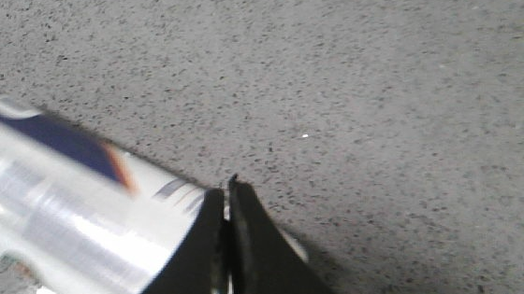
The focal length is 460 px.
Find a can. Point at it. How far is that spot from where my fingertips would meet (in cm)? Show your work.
Where the fingertips would meet: at (233, 221), depth: about 11.7 cm
Can: at (42, 194), depth: about 22.0 cm
Ahead = object depth - fingertip depth = 22.0 - 11.7 = 10.3 cm
Right of the fingertips: about -8.8 cm
Down from the fingertips: about 1.5 cm
Total distance = sqrt(ahead^2 + right^2 + down^2) = sqrt(10.3^2 + (-8.8)^2 + 1.5^2) = 13.6 cm
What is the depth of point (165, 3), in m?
0.35
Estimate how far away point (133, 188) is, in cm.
22.7
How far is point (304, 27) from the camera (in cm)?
32.5
